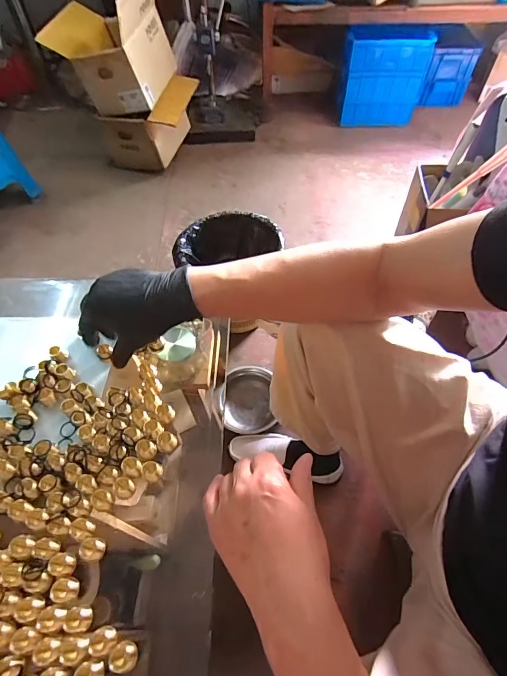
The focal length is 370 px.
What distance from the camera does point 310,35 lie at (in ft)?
5.867

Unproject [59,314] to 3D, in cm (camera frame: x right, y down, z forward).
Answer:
(-26.4, -2.7, 52.1)

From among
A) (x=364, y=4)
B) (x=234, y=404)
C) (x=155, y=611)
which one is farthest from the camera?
(x=364, y=4)

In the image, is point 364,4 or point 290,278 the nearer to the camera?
point 290,278

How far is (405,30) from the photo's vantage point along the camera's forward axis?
163.0cm

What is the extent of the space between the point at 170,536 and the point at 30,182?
1.403 meters

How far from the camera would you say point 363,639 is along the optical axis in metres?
0.634

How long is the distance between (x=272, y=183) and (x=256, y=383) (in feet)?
3.173

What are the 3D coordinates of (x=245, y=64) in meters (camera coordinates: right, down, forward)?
(-0.031, -1.262, 1.883)

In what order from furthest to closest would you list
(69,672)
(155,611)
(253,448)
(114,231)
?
(114,231) > (253,448) > (155,611) > (69,672)

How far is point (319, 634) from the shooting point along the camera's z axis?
0.221m

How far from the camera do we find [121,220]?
4.807ft

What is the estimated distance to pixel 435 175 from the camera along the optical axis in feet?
3.768

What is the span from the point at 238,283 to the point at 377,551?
679mm

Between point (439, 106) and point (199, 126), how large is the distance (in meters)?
1.226

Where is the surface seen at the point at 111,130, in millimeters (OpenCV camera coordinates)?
(-540, -780, 1529)

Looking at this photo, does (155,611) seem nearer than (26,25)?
Yes

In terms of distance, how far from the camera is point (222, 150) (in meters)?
1.744

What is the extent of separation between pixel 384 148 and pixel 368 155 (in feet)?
0.342

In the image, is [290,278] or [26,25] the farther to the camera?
[26,25]

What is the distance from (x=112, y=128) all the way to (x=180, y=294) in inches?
56.40

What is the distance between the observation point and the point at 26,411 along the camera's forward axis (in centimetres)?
41.3

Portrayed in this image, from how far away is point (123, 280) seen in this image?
1.326ft
